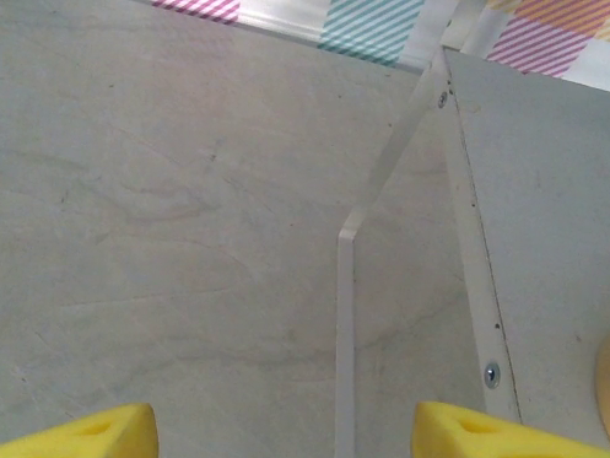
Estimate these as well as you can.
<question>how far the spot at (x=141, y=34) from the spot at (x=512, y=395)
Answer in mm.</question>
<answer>442 millimeters</answer>
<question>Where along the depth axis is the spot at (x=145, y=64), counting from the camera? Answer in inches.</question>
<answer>17 inches</answer>
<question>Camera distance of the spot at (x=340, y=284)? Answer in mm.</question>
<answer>339 millimeters</answer>
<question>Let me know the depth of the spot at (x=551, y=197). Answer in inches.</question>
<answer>7 inches</answer>
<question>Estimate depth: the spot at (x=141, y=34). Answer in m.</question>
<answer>0.45 meters</answer>
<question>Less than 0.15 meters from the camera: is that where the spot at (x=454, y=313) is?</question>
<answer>No</answer>
